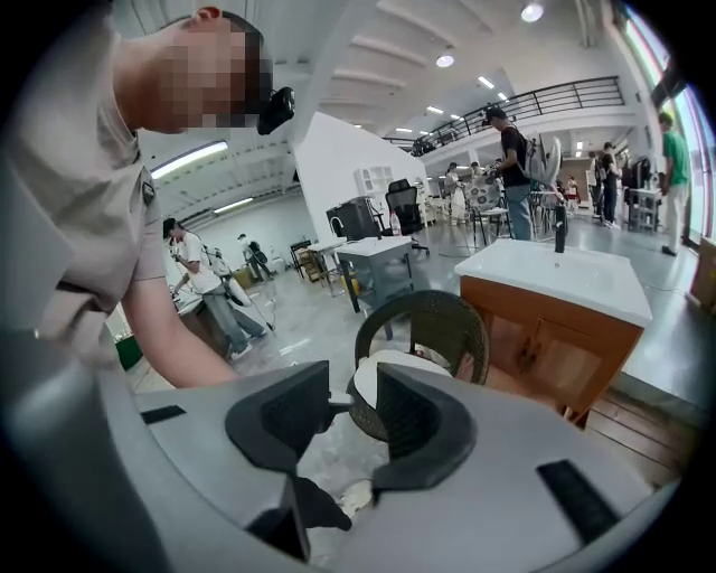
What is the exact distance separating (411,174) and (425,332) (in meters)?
5.191

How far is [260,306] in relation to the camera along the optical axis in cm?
313.8

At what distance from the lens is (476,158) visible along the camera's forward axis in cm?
418.5

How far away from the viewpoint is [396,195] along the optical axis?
2.415m

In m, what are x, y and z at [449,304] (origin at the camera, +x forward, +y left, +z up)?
(0.593, -0.348, -0.084)

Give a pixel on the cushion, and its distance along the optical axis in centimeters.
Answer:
[366, 379], 66.3 centimeters

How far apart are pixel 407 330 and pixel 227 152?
157.80 inches

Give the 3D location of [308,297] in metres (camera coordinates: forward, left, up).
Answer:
(2.897, 0.864, -0.251)

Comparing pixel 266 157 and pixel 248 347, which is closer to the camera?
pixel 248 347

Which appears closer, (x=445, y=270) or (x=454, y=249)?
(x=445, y=270)

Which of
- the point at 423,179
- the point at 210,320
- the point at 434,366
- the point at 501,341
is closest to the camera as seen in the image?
the point at 501,341

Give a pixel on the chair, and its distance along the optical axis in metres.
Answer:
(436,319), 0.641 metres

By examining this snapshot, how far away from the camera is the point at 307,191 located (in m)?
3.001

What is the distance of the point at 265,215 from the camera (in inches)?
193.99

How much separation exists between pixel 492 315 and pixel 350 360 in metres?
1.125

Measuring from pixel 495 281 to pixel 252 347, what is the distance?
92.78 inches

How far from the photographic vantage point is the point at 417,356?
721 millimetres

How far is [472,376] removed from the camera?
403 millimetres

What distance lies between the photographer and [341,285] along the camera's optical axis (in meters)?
2.933
